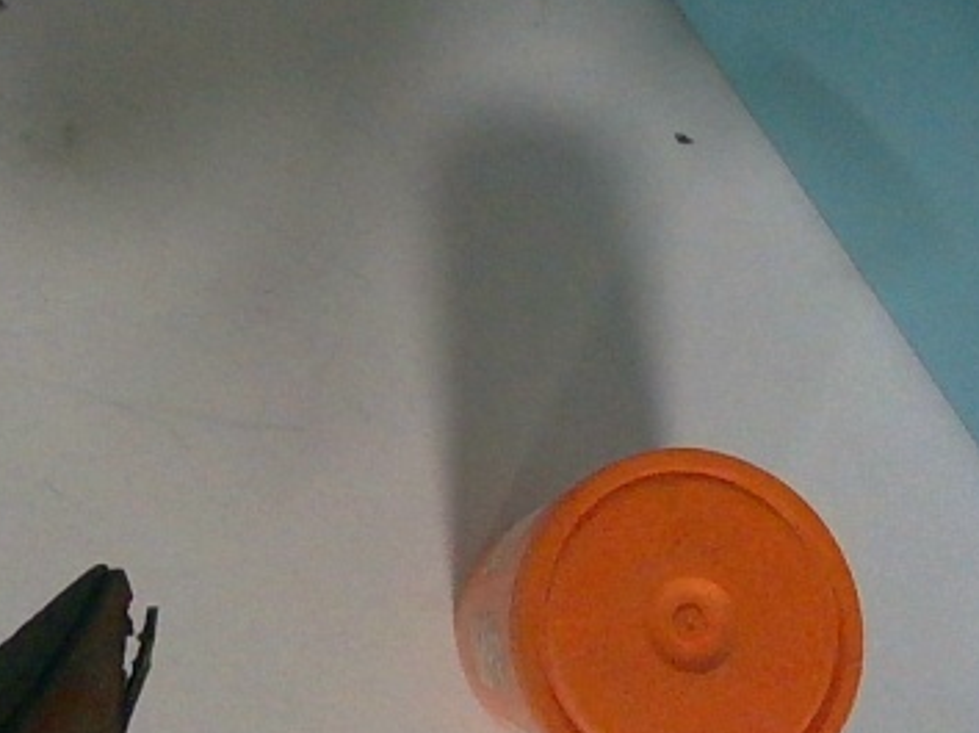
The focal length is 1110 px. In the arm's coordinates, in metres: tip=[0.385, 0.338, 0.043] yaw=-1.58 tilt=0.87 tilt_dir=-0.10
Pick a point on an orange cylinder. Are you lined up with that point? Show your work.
Orange cylinder: pixel (659, 626)
Spot straight below the gripper: (415, 646)
Error right in the picture ~ 0.024 m
Error up in the picture ~ -0.002 m
Picture right, in the arm's axes = (cos(yaw), sin(yaw)) = (cos(-1.58), sin(-1.58)) = (-0.009, -1.000)
Picture up, in the arm's axes = (-sin(yaw), cos(yaw)) = (1.000, -0.009)
Move = error right * picture right + error up * picture up = 0.024 * (-0.009, -1.000) + (-0.002) * (1.000, -0.009) = (-0.002, -0.024) m
Target = tip + move = (0.385, 0.338) + (-0.002, -0.024) = (0.383, 0.314) m
Length of the move = sqrt((-0.002)**2 + (-0.024)**2) = 0.024 m
Lined up (within 0.02 m)? 0.024 >= 0.02, so no
